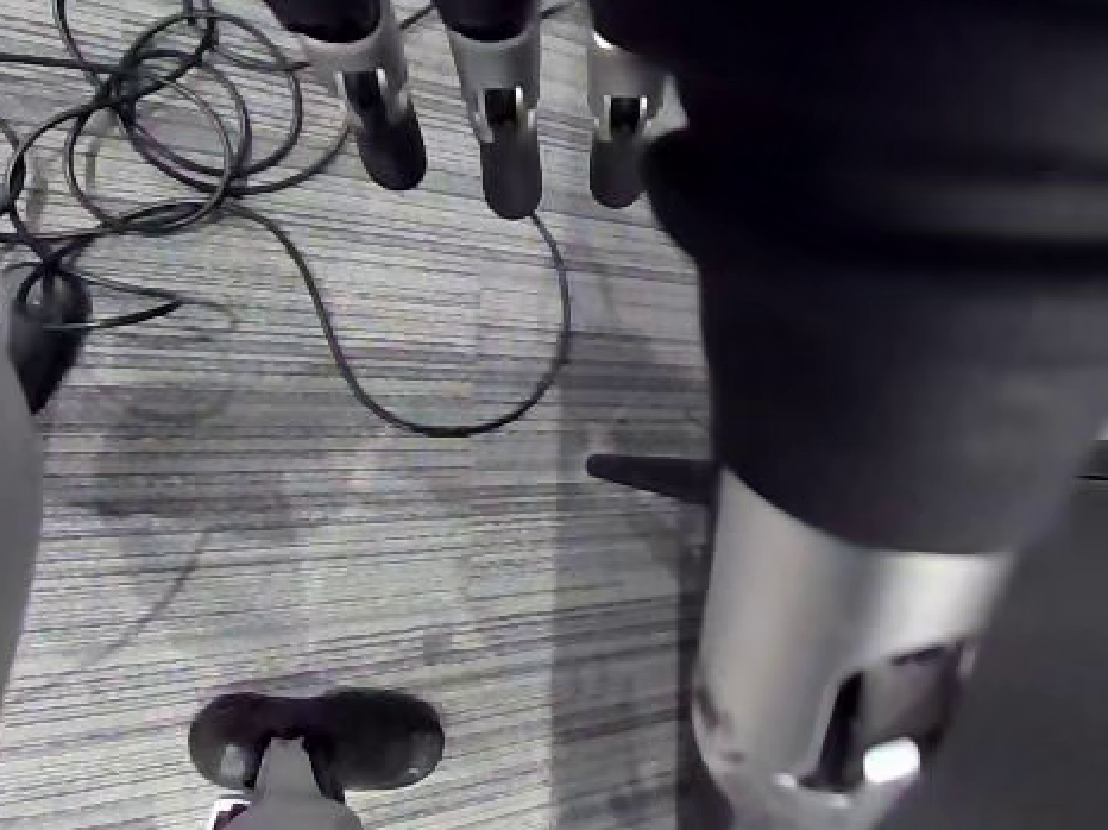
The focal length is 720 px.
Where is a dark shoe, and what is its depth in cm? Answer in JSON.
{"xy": [372, 738], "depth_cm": 58.5}
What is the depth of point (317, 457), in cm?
60.6
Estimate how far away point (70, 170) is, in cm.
53.3
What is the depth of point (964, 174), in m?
0.046
